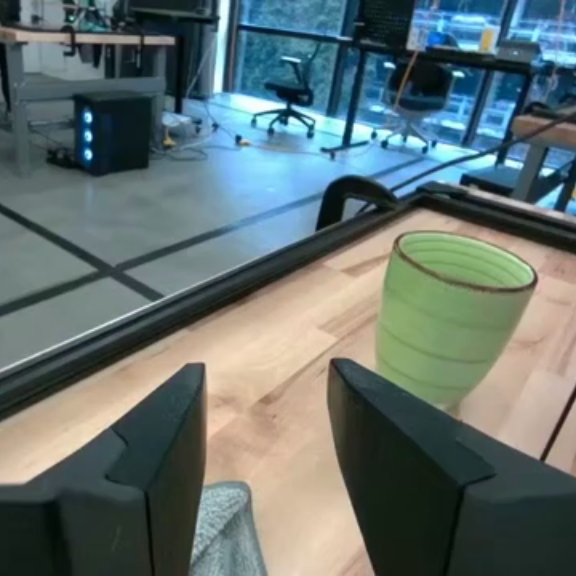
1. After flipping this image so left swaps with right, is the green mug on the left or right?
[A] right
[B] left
[B] left
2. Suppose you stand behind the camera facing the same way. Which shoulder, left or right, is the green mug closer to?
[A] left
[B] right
[B] right
